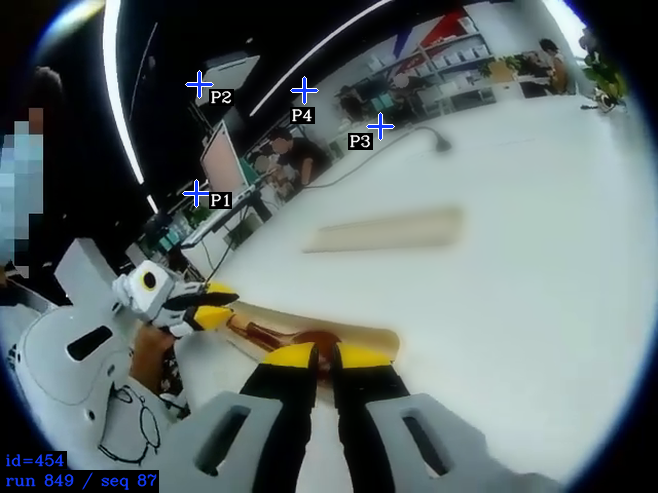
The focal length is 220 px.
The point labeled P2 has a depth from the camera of 2.0 metres.
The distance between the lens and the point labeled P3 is 3.4 metres.
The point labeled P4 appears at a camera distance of 4.2 metres.
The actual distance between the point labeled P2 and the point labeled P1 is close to 3.2 metres.
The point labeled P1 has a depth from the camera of 4.7 metres.
